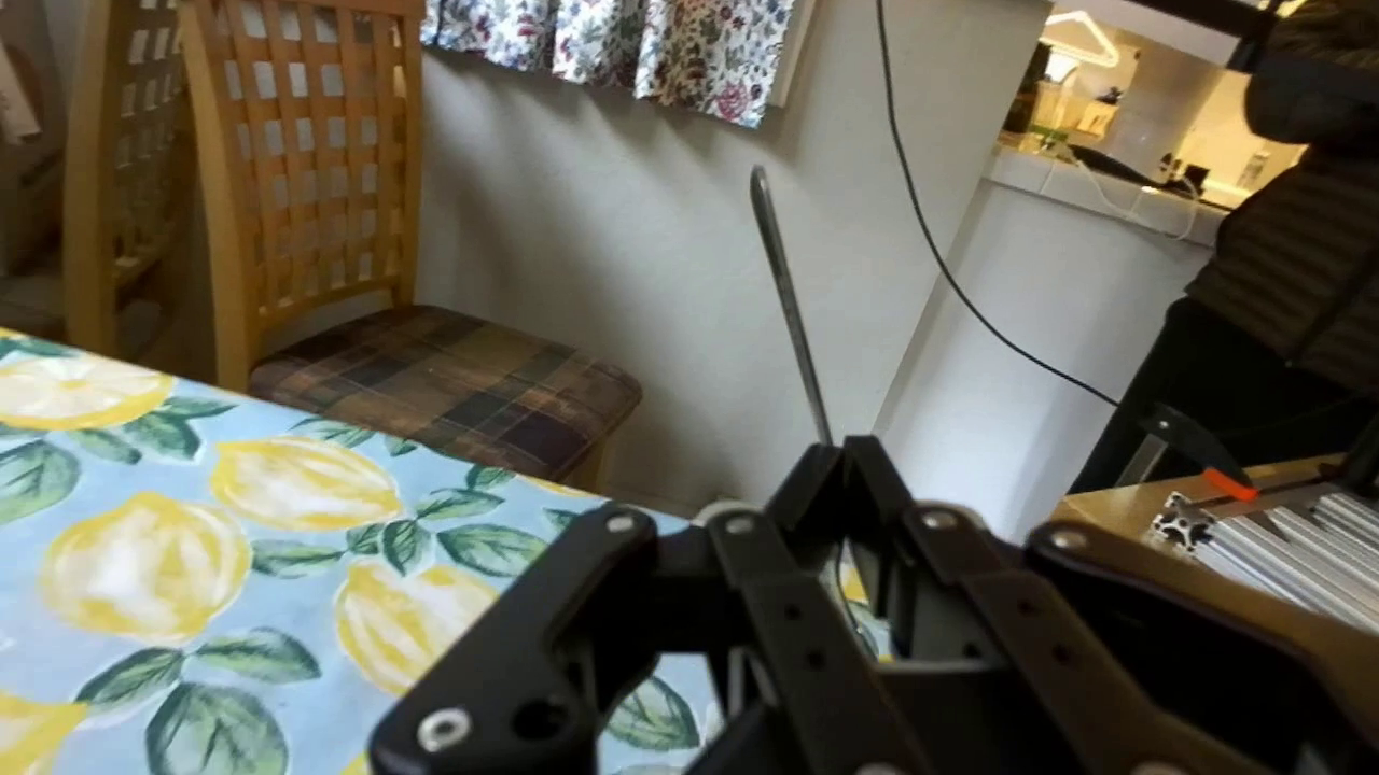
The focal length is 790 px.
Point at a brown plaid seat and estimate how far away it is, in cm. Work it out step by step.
Position in the image: (454, 388)
Endpoints: (304, 338), (614, 432)
Span in pixels = √((614 − 304)² + (432 − 338)²) = 324 px
Real span ≈ 45.0 cm
Distance = focal length × real span / span in pixels = 790 × 45.0 / 324 = 109.7 cm
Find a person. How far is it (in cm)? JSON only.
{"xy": [1259, 295], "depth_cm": 101.8}
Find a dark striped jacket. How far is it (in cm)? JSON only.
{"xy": [1310, 233], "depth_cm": 97.4}
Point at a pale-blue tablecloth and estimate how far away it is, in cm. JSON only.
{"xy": [308, 602], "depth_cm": 31.7}
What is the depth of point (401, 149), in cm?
117.6
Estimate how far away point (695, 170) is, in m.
1.270
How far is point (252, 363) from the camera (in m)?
1.020
